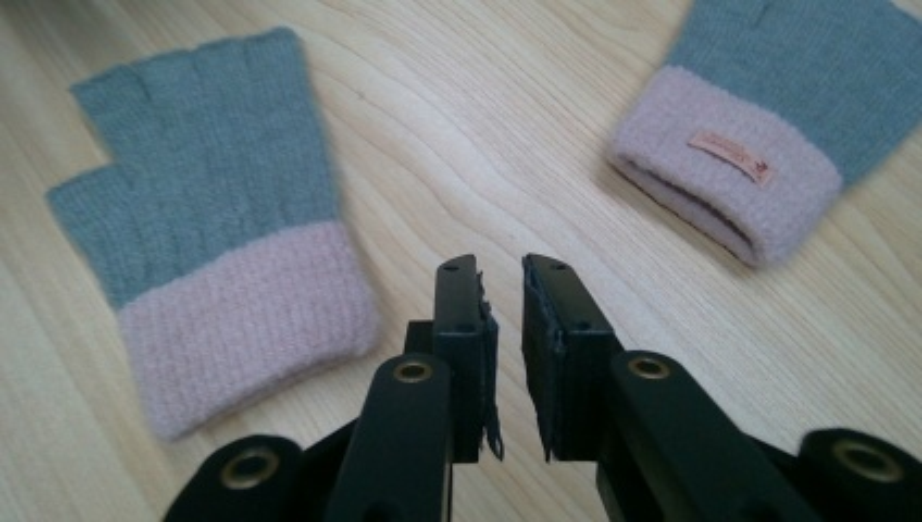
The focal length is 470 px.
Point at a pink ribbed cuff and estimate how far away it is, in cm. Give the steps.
Position in the image: (759, 216)
Opposite edges: (637, 104), (815, 225)
Size in the image = sqrt((815 - 637)**2 + (225 - 104)**2) = 215 px
Actual size ~ 8.4 cm
Distance = focal length * actual size / size in the image = 470 * 8.4 / 215 = 18.4 cm
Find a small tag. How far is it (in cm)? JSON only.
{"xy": [709, 142], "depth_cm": 18.7}
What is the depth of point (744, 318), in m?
0.180
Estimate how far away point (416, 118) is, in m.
0.205
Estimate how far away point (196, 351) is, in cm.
16.8
